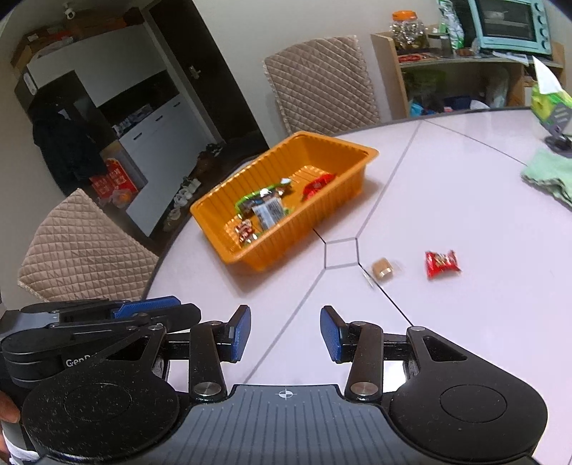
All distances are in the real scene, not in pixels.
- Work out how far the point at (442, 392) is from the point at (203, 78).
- Roughly 334.6 cm.
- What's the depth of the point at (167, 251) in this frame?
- The camera is 53.7 cm from the point at (167, 251).
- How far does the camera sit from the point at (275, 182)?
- Roughly 52.0 cm.
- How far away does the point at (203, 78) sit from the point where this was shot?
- 255.6 cm.
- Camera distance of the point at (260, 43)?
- That's 105.2 cm.
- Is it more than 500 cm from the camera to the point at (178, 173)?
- no
